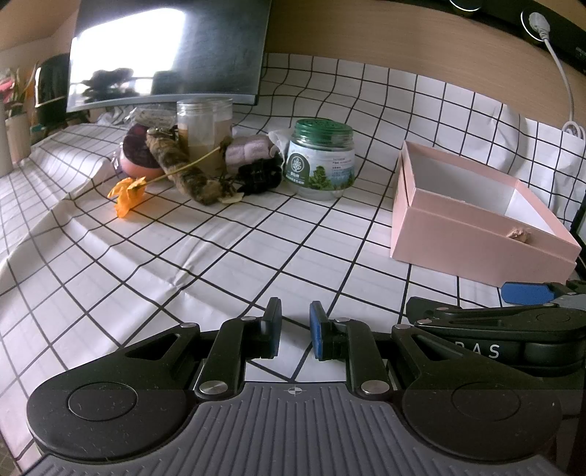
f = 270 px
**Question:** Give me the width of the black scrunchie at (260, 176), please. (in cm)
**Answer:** 5.0 centimetres

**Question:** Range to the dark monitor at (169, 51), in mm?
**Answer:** 364 millimetres

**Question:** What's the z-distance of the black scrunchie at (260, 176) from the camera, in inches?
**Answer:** 11.7 inches

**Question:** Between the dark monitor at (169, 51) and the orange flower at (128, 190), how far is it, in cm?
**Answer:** 32.3 centimetres

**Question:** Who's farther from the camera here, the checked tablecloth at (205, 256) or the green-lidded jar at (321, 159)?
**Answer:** the green-lidded jar

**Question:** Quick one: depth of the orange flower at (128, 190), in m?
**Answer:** 0.238 metres

